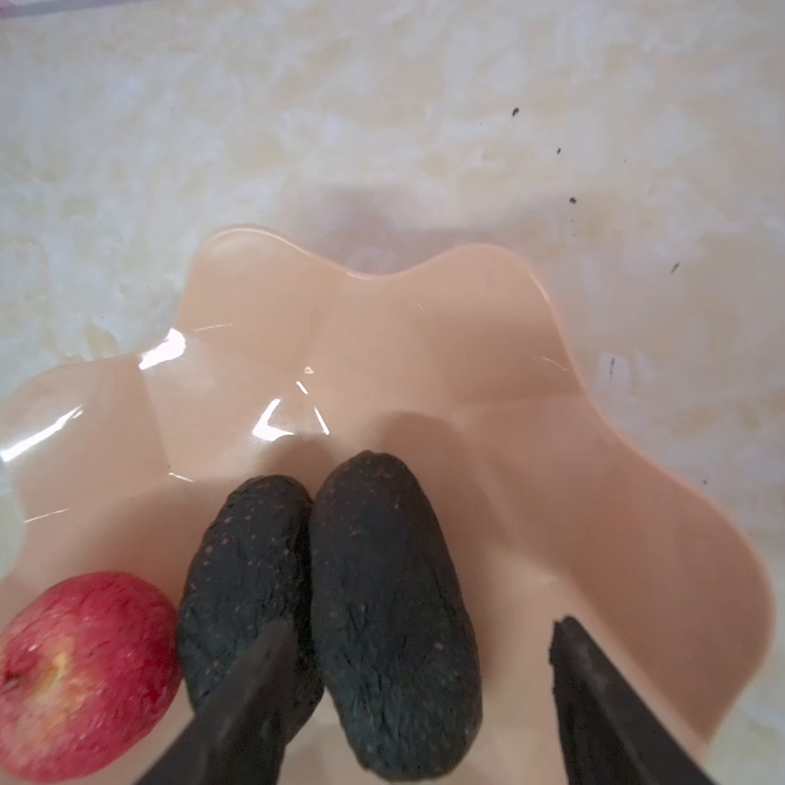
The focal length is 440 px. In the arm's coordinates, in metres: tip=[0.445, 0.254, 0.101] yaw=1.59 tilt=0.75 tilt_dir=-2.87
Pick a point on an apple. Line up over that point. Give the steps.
Apple: at (80, 674)
Where the gripper would land: (447, 602)
Offset right in the picture ≈ -0.106 m
Offset up in the picture ≈ -0.017 m
Picture right, in the arm's axes = (cos(yaw), sin(yaw)) = (cos(1.59), sin(1.59)) = (-0.019, 1.000)
Picture up, in the arm's axes = (-sin(yaw), cos(yaw)) = (-1.000, -0.019)
Move = offset right × picture right + offset up × picture up = -0.106 × (-0.019, 1.000) + (-0.017) × (-1.000, -0.019) = (0.019, -0.106) m
New position = tip + move = (0.445, 0.254) + (0.019, -0.106) = (0.464, 0.148) m
Length of the move = √(0.019² + (-0.106)²) = 0.108 m
Lined up before moving (within 0.02 m)? 0.108 ≥ 0.02, so no
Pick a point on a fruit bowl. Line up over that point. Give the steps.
Fruit bowl: at (311, 361)
Where the gripper would land: (447, 602)
Offset right in the picture ≈ -0.053 m
Offset up in the picture ≈ 0.082 m
Picture right, in the arm's axes = (cos(yaw), sin(yaw)) = (cos(1.59), sin(1.59)) = (-0.019, 1.000)
Picture up, in the arm's axes = (-sin(yaw), cos(yaw)) = (-1.000, -0.019)
Move = offset right × picture right + offset up × picture up = -0.053 × (-0.019, 1.000) + 0.082 × (-1.000, -0.019) = (-0.081, -0.055) m
New position = tip + move = (0.445, 0.254) + (-0.081, -0.055) = (0.364, 0.199) m
Length of the move = √((-0.081)² + (-0.055)²) = 0.098 m
Lined up before moving (within 0.02 m)? 0.098 ≥ 0.02, so no
